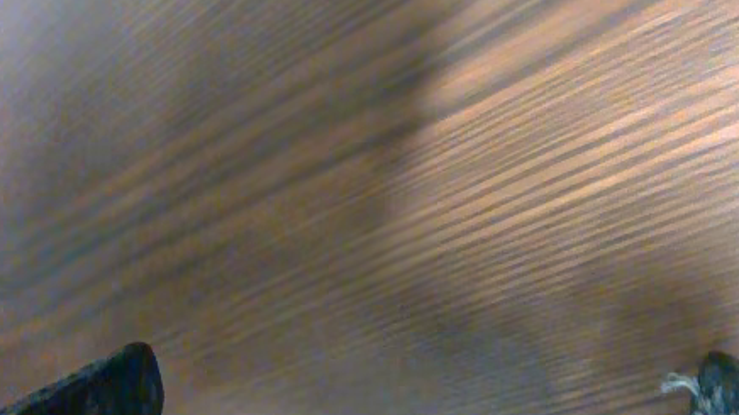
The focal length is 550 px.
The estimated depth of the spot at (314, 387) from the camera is 141 mm.
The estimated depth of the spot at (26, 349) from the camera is 205 mm.
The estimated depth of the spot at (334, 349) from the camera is 138 mm.
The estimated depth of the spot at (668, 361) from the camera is 99 mm.
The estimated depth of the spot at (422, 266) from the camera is 125 mm.
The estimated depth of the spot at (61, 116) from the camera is 194 mm.
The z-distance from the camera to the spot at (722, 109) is 92 mm.
